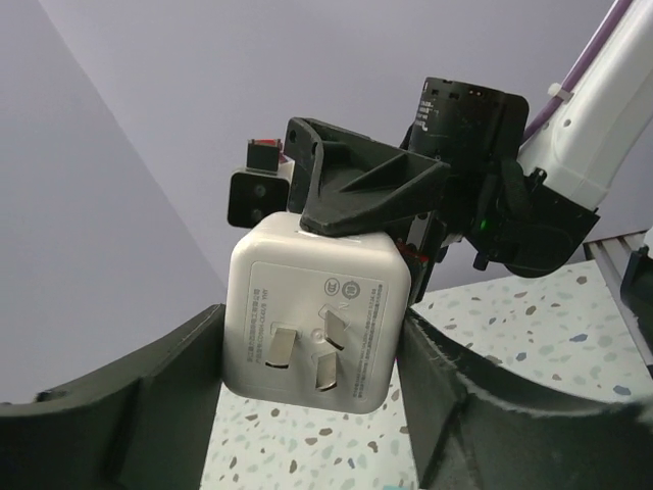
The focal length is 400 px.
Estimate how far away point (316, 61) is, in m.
0.64
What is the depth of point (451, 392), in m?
0.08
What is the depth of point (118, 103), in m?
0.78
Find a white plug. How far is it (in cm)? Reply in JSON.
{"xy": [316, 303], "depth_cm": 12.3}
